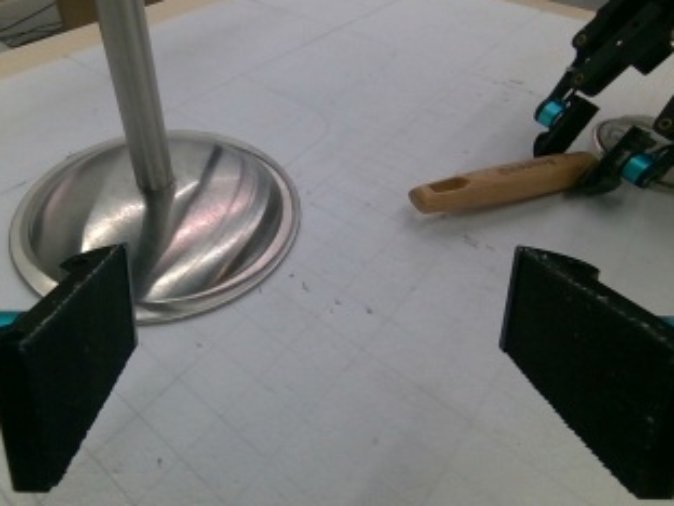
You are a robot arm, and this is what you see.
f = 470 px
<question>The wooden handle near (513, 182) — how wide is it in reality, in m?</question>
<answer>0.019 metres.</answer>
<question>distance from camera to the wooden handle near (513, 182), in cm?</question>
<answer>25.0 centimetres.</answer>
